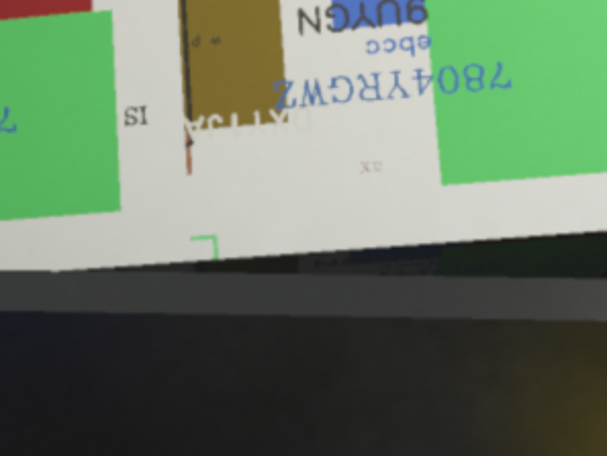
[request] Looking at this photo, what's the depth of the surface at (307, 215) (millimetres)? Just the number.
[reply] 321
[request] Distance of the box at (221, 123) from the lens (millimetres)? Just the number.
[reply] 326
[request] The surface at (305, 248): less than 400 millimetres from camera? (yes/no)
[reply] yes
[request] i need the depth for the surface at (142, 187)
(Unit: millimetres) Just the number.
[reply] 323
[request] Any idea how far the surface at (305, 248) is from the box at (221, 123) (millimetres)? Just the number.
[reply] 36
